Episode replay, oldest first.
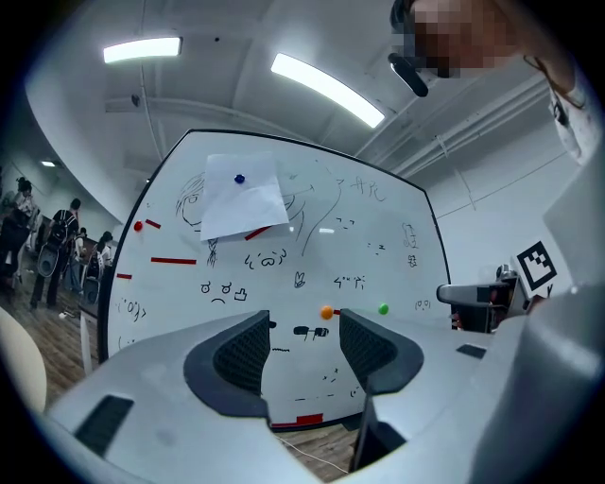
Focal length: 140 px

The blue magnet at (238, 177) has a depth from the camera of 14 inches.
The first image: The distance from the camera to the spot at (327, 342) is 11 inches.
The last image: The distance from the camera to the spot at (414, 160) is 59 inches.
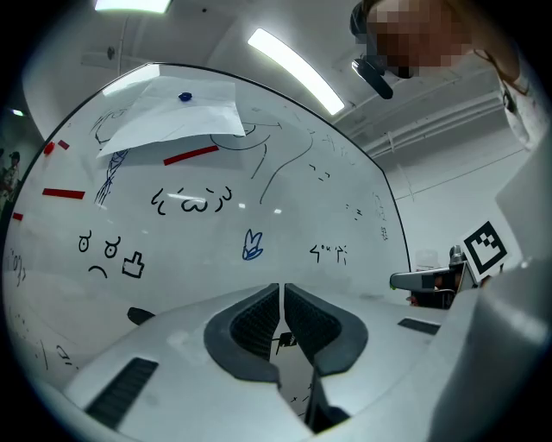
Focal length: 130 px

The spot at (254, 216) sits 7 inches from the camera.
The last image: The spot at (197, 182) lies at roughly 6 inches from the camera.
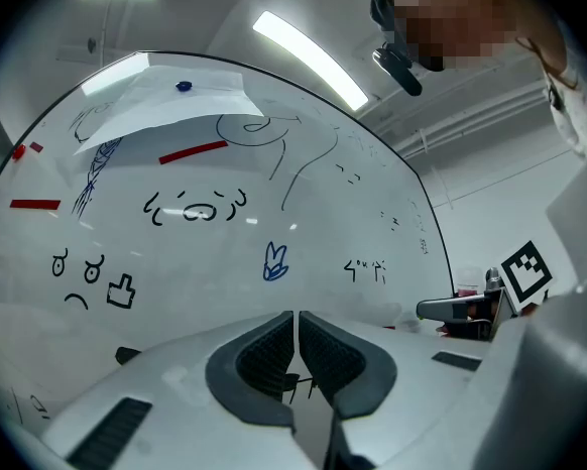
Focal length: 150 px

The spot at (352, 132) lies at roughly 14 inches from the camera.
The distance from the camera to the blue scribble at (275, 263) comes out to 6 inches.
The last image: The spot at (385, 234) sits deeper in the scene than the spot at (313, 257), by 3 inches.
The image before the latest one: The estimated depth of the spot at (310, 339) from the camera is 3 inches.
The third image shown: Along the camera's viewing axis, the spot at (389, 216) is 11 inches out.
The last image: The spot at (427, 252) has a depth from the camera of 13 inches.
